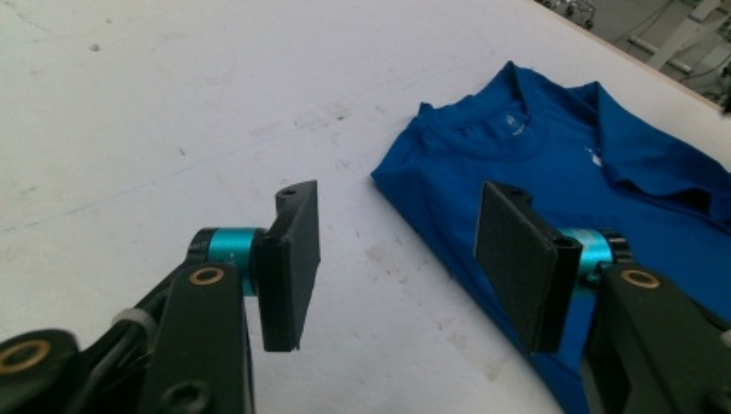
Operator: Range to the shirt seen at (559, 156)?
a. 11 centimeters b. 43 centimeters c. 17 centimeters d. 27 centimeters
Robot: d.
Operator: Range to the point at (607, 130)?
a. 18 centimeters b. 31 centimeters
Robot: b.
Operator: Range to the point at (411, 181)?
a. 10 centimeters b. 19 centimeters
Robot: b.
